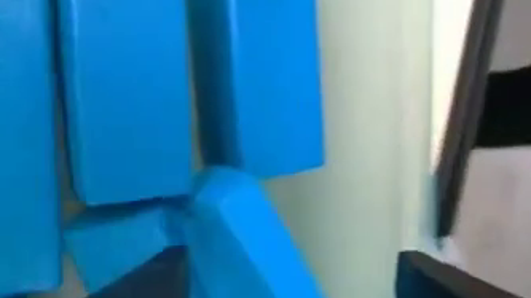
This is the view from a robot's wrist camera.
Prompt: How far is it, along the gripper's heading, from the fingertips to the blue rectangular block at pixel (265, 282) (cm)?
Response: 2.9

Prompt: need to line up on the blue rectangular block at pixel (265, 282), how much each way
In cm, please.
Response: left: 0.4 / down: 1.8

